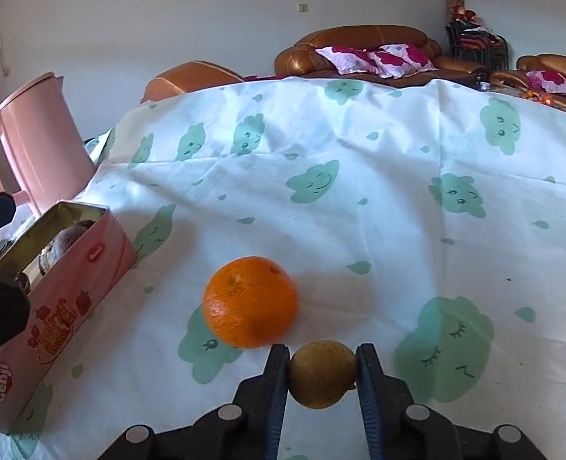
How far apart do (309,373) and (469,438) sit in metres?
0.058

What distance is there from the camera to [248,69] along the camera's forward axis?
241.1cm

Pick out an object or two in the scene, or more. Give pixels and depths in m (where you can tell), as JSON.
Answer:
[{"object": "pink kettle", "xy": [32, 146]}, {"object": "orange", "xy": [249, 301], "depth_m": 0.134}, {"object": "pink tin", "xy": [60, 290], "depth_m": 0.174}, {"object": "tablecloth", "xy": [392, 169], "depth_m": 0.252}, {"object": "small yellow-brown fruit", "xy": [322, 373], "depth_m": 0.097}]

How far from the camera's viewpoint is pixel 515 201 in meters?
0.198

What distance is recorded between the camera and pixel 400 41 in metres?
2.614

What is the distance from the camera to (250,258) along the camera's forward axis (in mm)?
153

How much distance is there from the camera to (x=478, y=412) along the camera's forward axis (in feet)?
0.302

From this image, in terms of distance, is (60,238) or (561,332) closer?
(561,332)

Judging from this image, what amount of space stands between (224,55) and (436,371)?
2.691 metres

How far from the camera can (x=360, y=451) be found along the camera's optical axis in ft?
0.316

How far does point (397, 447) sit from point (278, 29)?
116.27 inches

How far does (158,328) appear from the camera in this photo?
171 millimetres

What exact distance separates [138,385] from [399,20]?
393.1 cm

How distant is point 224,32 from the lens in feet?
7.058

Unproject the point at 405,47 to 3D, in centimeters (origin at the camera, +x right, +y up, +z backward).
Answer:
(110.7, 183.7, -246.2)

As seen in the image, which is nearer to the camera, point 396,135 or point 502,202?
point 502,202

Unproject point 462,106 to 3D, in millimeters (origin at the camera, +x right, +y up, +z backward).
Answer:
(175, 134, -259)

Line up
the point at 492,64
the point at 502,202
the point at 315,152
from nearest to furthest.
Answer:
the point at 502,202 < the point at 315,152 < the point at 492,64
